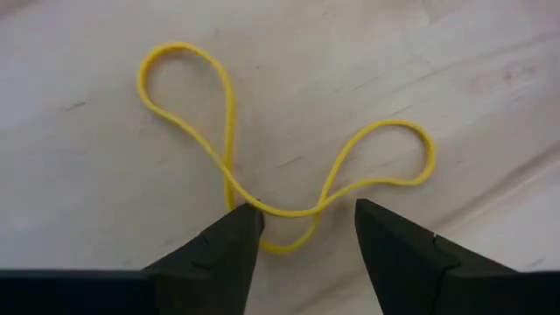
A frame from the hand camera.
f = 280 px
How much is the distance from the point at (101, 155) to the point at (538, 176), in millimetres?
Roughly 167 millimetres in a straight line.
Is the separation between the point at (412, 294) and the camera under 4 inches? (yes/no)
yes
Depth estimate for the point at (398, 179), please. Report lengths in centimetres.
I'd say 10.7 centimetres.
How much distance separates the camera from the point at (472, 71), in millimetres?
The point at (472, 71) sits about 107 millimetres away.
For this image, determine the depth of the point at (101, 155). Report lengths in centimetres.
About 9.6 centimetres from the camera.
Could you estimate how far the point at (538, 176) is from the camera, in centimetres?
The point at (538, 176) sits about 11.4 centimetres away.
